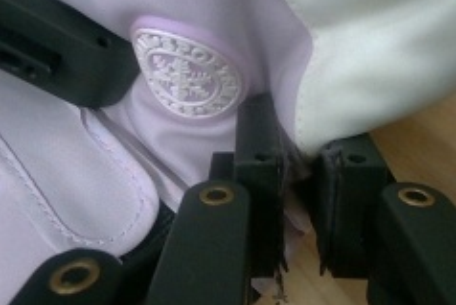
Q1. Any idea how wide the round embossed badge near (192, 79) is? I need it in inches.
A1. The round embossed badge near (192, 79): about 0.8 in.

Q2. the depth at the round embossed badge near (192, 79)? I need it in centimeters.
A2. Its depth is about 8.3 cm.

